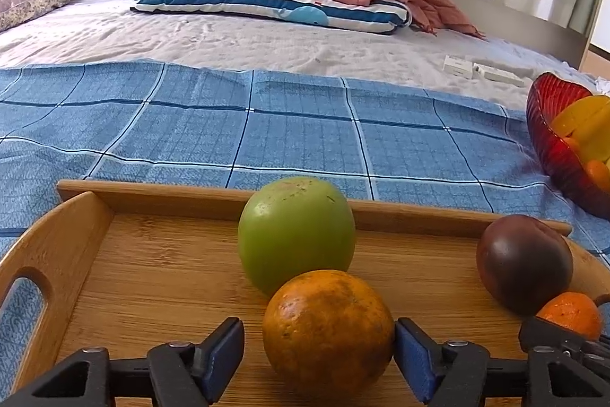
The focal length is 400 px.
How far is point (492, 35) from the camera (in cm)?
142.1
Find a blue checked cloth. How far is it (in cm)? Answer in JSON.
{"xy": [216, 122], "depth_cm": 36.0}
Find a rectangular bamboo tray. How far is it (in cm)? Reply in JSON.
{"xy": [73, 260], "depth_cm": 18.6}
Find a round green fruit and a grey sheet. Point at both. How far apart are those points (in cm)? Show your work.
Round green fruit: pixel (296, 231), depth ≈ 17.8 cm
Grey sheet: pixel (163, 37), depth ≈ 64.6 cm
Difference in the image plane ≈ 46.5 cm
Depth difference = 64.6 − 17.8 = 46.8 cm
Total distance = √(difference in the image plane² + depth difference²) = √(46.5² + 46.8²) = 66.0 cm
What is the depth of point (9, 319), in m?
0.157
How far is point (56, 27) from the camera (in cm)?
73.6
